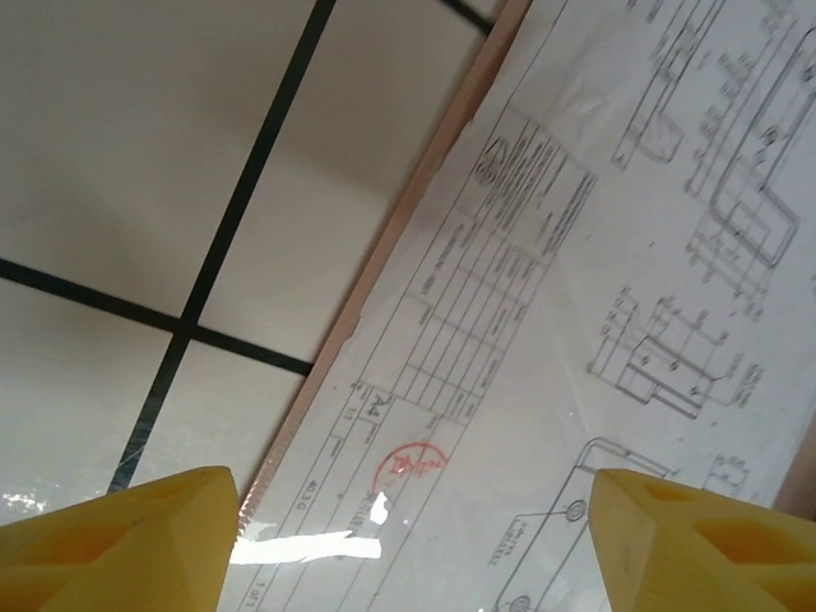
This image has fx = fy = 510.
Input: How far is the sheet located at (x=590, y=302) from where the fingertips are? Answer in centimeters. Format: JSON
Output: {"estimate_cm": 9.7}
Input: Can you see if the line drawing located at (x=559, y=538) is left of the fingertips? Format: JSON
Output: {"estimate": false}
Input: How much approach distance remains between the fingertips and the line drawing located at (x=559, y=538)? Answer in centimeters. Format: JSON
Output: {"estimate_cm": 5.6}
